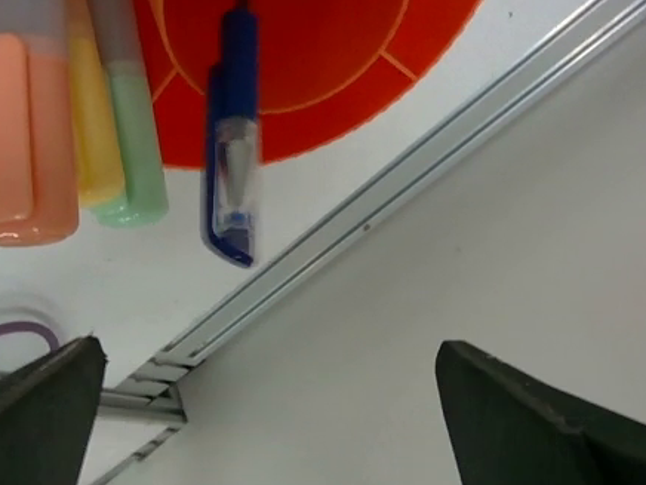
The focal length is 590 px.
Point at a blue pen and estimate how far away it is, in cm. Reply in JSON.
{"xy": [233, 159], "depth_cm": 13.8}
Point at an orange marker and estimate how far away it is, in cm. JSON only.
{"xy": [22, 169], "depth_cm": 12.6}
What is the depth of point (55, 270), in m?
0.361
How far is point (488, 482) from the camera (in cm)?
11.3
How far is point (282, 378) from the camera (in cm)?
55.3
